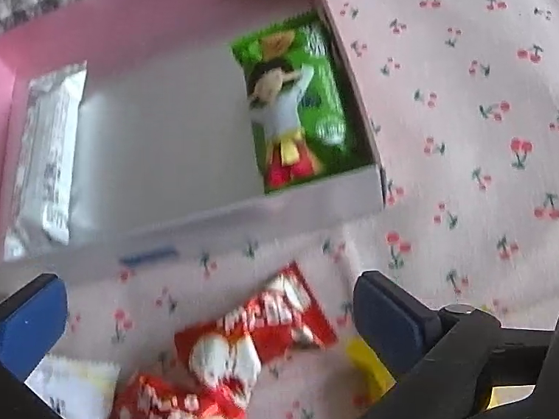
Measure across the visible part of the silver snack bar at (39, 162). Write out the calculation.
Physical size ≈ 3.7 cm
Edges: (16, 160), (73, 166)
Size in pixels = √((73 − 16)² + (166 − 160)²) = 57 px
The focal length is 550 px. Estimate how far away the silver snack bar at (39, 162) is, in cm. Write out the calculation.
Depth = focal length × physical size / size in pixels = 550 × 3.7 / 57 = 35.7 cm
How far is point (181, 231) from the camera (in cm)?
26.0
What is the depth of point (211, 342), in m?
0.232
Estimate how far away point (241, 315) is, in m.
0.233
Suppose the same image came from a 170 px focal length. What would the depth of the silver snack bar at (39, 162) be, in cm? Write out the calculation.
Depth = focal length × physical size / size in pixels = 170 × 3.7 / 57 = 11.0 cm
